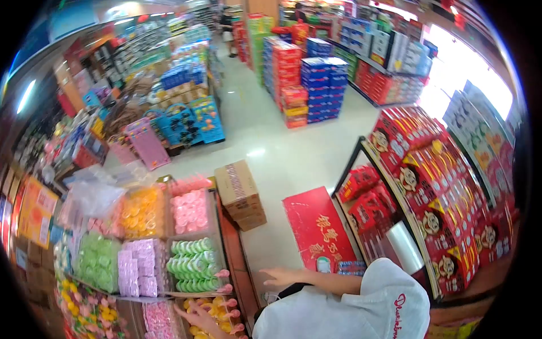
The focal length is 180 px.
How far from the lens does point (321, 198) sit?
1.702m

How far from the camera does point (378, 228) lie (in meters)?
1.085

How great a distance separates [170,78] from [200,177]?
1.029 metres

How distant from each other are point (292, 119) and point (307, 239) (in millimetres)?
1405

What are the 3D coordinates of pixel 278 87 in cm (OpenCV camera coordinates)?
(10.8, -99.4, 197.1)

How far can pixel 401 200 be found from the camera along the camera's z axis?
77.0 centimetres

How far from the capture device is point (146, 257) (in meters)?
0.557

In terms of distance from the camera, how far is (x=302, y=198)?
1.719m

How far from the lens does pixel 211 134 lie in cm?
187.9

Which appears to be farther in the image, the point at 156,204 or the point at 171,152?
the point at 171,152

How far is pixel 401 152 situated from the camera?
0.721 metres

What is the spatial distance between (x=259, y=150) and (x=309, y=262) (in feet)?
4.248

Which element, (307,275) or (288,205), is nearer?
(307,275)

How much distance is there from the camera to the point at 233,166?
1.228 m

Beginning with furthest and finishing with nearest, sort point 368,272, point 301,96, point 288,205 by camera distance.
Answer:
point 301,96, point 288,205, point 368,272

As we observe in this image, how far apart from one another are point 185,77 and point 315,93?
4.694 feet

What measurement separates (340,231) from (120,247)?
1.714 metres

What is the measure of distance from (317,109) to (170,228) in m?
1.992

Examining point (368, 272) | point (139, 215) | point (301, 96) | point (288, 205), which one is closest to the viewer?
point (368, 272)

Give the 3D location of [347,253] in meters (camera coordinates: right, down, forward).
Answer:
(0.728, 0.784, 1.385)

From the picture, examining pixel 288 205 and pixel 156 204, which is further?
pixel 288 205

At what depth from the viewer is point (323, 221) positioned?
1.542 metres

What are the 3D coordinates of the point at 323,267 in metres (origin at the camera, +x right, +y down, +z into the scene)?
(0.448, 0.810, 1.253)
